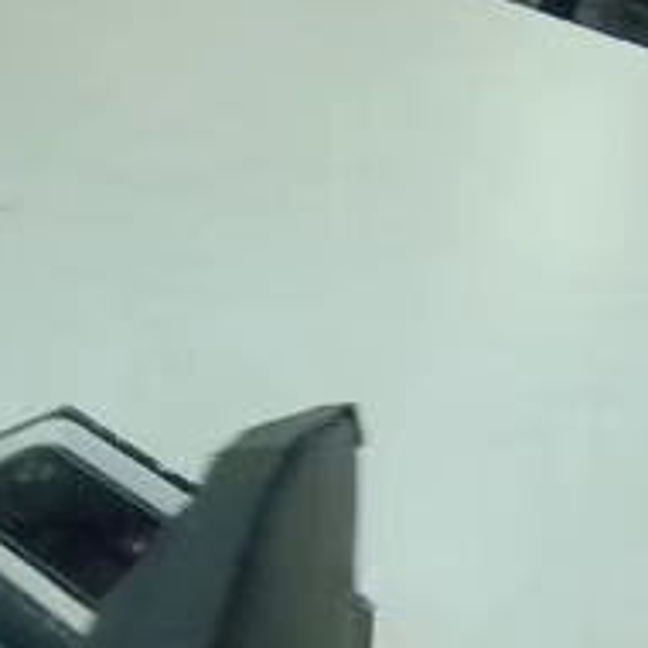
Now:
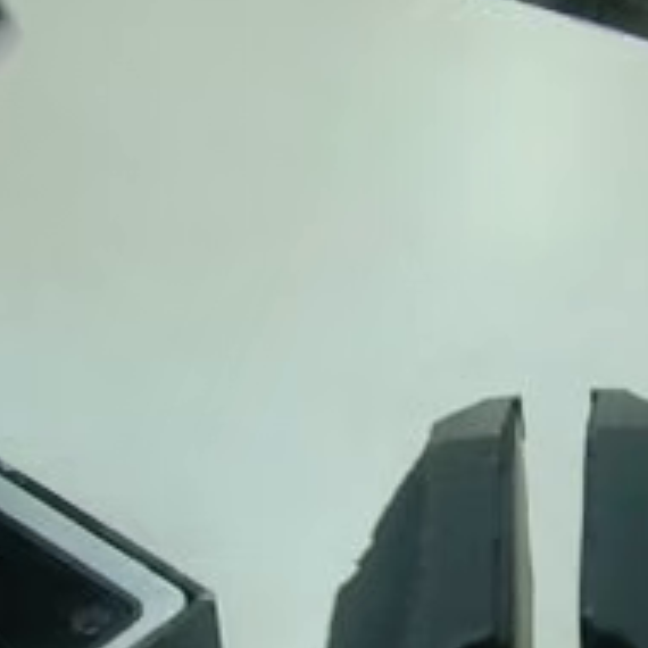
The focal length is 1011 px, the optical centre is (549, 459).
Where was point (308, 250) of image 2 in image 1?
[418, 269]
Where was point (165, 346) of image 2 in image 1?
[287, 356]
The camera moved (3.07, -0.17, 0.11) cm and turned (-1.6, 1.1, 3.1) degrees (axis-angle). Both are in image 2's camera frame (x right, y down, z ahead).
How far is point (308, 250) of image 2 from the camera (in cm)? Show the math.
In image 1: (418, 269)
Lens distortion: small
Corrected for the turn = (418, 269) rotated by (1.6, -1.1, -3.1) degrees = (386, 247)
Parallax in x = 386 − 308 = 78 px
Pixels from centre = 386 − 549 = -163 px
Depth = (focal length × move right − pixels from centre × move ahead) / parallax = (1011 × 3.07 − (-163) × 0.11) / 78 = (3103.77 − (-17.93)) / 78 = 3121.7 / 78 = 40.0 cm
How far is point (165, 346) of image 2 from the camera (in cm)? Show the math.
In image 1: (287, 356)
Lens distortion: small
Corrected for the turn = (287, 356) rotated by (1.6, -1.1, -3.1) degrees = (259, 342)
Parallax in x = 259 − 165 = 94 px
Pixels from centre = 259 − 549 = -290 px
Depth = (focal length × move right − pixels from centre × move ahead) / parallax = (1011 × 3.07 − (-290) × 0.11) / 94 = (3103.77 − (-31.9)) / 94 = 3135.67 / 94 = 33.4 cm
